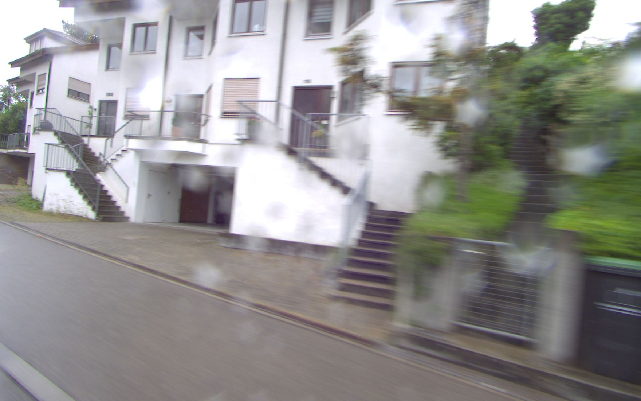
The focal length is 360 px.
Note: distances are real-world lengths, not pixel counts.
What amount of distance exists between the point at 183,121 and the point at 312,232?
7694mm

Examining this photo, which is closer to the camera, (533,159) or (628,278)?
(628,278)

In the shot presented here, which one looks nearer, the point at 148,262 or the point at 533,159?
the point at 148,262

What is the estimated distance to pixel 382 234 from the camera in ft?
23.6

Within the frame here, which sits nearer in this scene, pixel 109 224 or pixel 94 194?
pixel 109 224

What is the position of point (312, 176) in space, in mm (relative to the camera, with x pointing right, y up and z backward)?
(-193, 564, -8885)

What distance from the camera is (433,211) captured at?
574cm

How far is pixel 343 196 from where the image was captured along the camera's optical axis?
8.58 m

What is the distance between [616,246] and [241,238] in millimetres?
7088

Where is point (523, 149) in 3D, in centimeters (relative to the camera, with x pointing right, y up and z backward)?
(536, 129, -955)

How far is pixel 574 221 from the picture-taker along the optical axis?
163 inches

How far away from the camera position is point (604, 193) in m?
5.38

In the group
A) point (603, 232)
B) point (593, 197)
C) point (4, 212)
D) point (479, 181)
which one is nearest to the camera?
point (603, 232)

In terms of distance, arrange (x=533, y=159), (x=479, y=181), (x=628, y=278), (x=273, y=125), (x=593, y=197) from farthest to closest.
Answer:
(x=273, y=125), (x=533, y=159), (x=479, y=181), (x=593, y=197), (x=628, y=278)

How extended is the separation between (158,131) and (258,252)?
963 cm

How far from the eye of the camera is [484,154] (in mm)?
7623

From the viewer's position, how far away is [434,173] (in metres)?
9.06

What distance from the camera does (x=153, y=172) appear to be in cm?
1432

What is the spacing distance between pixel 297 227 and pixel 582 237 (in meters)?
6.32

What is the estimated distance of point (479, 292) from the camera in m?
4.50

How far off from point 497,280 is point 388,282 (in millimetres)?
1762

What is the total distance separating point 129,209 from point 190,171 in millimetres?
3445

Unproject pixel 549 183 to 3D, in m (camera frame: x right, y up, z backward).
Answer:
(4.26, 0.30, -6.73)
